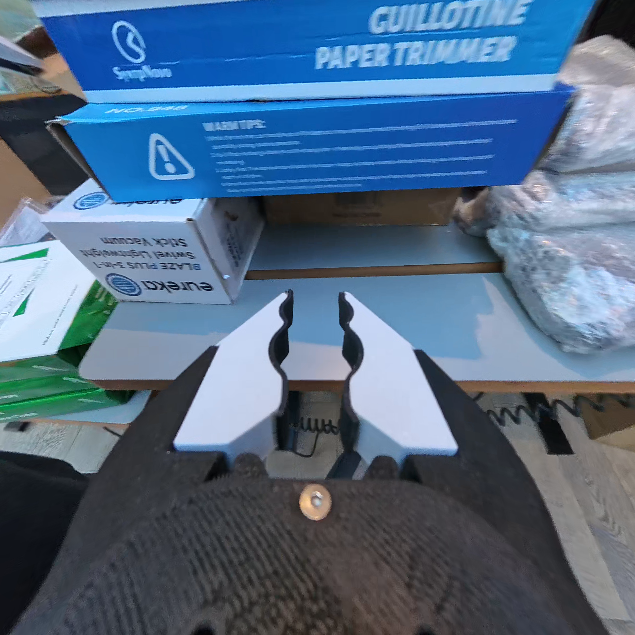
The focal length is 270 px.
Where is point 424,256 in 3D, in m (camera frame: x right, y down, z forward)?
(0.157, -0.089, 0.393)

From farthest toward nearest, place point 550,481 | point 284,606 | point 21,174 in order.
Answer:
point 550,481 > point 21,174 > point 284,606

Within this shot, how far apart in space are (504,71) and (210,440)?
312 millimetres

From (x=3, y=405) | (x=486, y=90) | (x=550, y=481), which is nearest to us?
(x=486, y=90)

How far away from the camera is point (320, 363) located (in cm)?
30.2

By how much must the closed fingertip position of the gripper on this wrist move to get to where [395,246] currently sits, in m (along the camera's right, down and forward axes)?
(0.120, -0.095, 0.259)

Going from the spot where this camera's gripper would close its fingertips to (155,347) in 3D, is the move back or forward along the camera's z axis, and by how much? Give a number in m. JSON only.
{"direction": "forward", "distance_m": 0.179}

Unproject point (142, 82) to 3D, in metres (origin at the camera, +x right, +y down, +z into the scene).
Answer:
(-0.166, -0.222, 0.252)

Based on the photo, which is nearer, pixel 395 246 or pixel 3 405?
pixel 395 246

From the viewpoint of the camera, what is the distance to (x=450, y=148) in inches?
9.44

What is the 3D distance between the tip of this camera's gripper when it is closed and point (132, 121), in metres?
0.234

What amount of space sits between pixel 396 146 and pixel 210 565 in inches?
11.38

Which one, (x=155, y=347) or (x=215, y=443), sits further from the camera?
(x=155, y=347)

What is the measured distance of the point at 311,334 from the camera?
326 millimetres

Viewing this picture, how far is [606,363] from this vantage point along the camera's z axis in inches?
10.81

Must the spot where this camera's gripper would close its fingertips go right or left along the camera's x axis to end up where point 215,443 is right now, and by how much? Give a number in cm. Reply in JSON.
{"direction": "left", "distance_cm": 2.4}

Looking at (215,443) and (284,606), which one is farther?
(215,443)

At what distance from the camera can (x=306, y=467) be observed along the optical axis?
41.07 inches

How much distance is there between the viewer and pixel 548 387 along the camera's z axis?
0.277 meters

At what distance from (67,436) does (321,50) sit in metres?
1.651

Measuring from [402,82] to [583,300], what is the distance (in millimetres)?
262

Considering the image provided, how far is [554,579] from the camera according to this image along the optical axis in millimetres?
44

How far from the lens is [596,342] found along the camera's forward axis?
0.831ft

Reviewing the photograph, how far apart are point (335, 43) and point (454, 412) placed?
0.279 m

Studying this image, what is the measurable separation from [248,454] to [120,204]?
13.32 inches

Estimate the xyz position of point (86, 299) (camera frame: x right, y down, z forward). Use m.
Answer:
(-0.369, -0.029, 0.426)

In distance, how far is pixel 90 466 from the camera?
110.1cm
